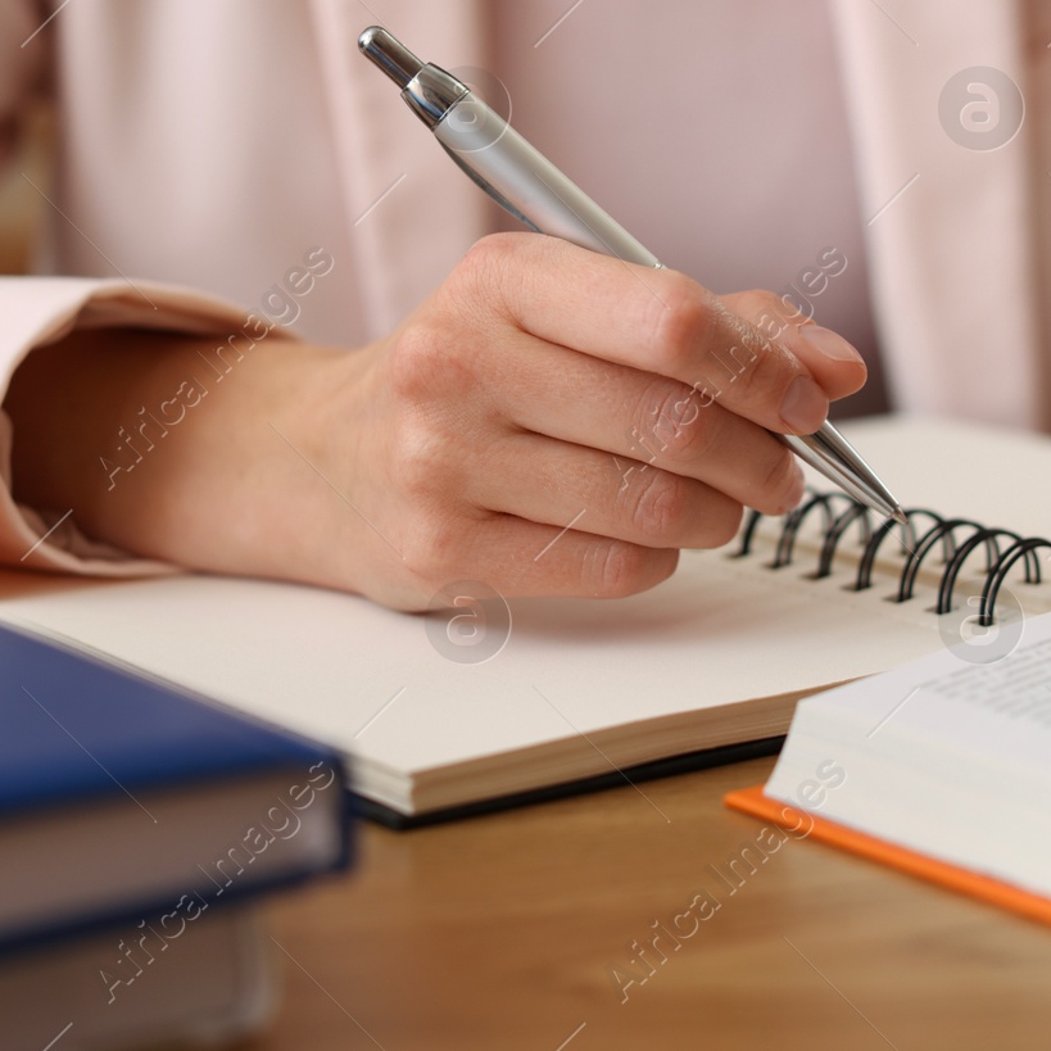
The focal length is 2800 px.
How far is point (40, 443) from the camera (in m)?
0.597
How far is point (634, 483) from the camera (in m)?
0.510
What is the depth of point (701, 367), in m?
0.491
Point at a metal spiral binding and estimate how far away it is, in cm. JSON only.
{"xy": [916, 553], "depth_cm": 54.3}
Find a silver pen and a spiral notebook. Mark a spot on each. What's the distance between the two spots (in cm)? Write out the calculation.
Silver pen: pixel (570, 218), depth ≈ 53.0 cm
Spiral notebook: pixel (658, 640), depth ≈ 51.7 cm
Offset in the image plane ≈ 8.1 cm
Depth offset = 53.0 - 51.7 = 1.3 cm
Total distance = sqrt(offset in the image plane^2 + depth offset^2) = sqrt(8.1^2 + 1.3^2) = 8.2 cm
